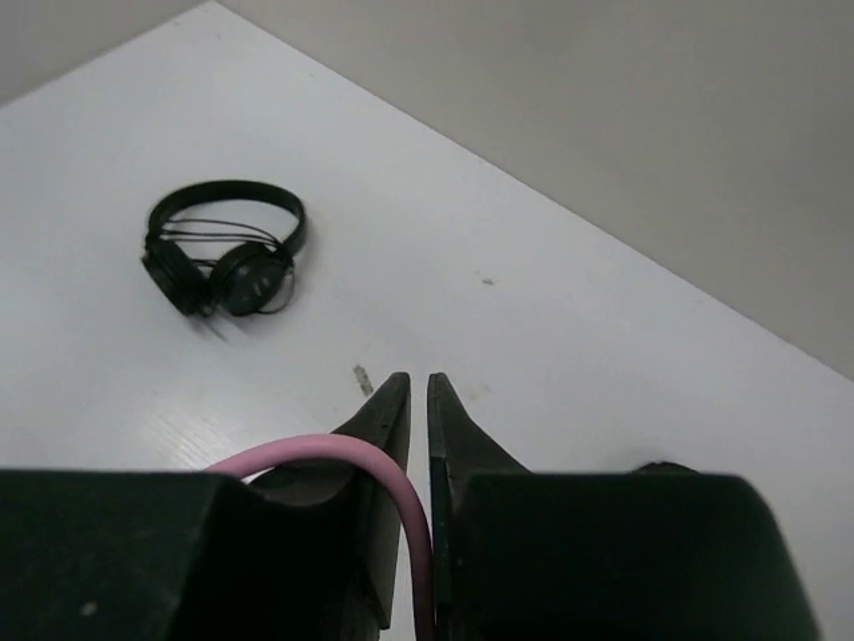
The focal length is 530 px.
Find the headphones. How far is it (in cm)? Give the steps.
Position in the image: (242, 281)
Opposite edges: (144, 248), (300, 248)
Apparent span = 300 - 144 = 156 px
Actual span ≈ 13.7 cm
Distance from the camera = focal length * actual span / apparent span = 530 * 13.7 / 156 = 46.5 cm
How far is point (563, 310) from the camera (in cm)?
54.1
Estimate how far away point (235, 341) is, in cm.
48.8
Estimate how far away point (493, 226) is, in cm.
58.5
